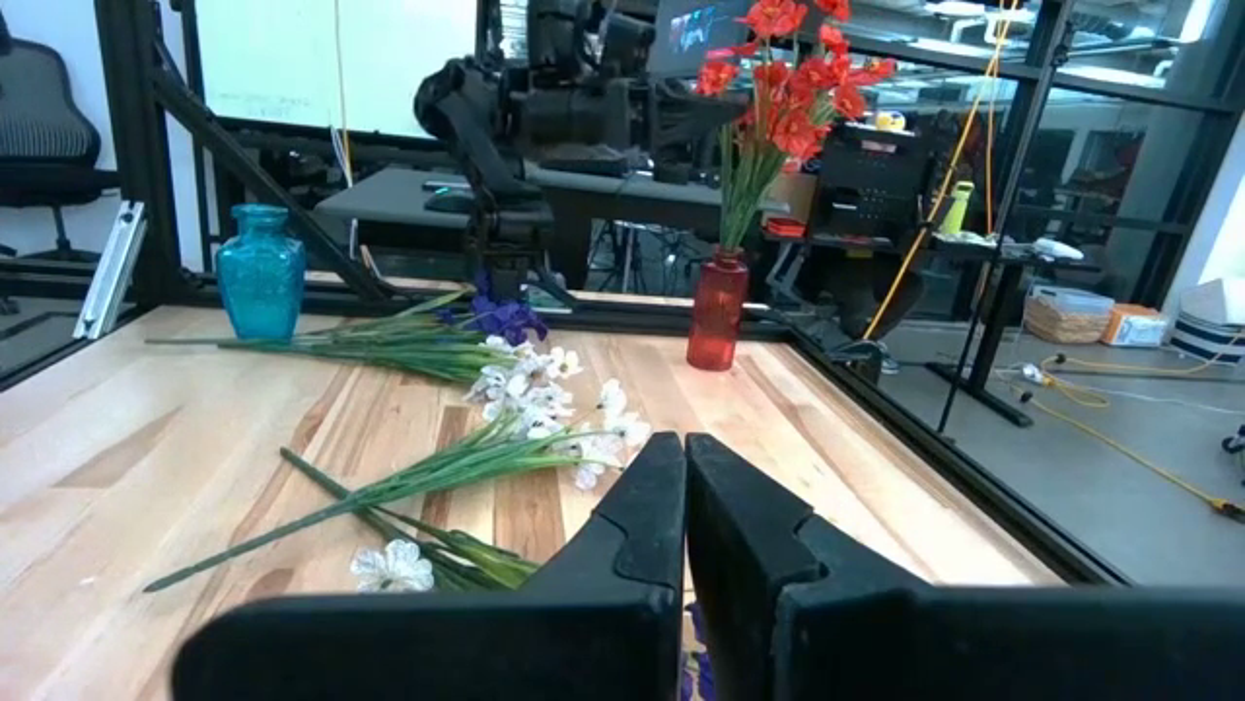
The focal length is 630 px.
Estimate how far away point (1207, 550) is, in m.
2.086
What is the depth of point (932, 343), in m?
3.888
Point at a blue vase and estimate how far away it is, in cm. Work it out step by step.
Position in the image: (261, 259)
Opposite edges: (260, 205), (260, 337)
Apparent size = 337 - 205 = 132 px
Real size ≈ 12.3 cm
Distance = focal length × real size / apparent size = 630 × 12.3 / 132 = 58.7 cm
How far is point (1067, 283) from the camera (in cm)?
465.4
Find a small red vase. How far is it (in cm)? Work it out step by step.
Position in the image: (724, 273)
Opposite edges: (706, 369), (729, 251)
Apparent size = √((729 - 706)² + (369 - 251)²) = 120 px
Real size ≈ 13.0 cm
Distance = focal length × real size / apparent size = 630 × 13.0 / 120 = 68.2 cm
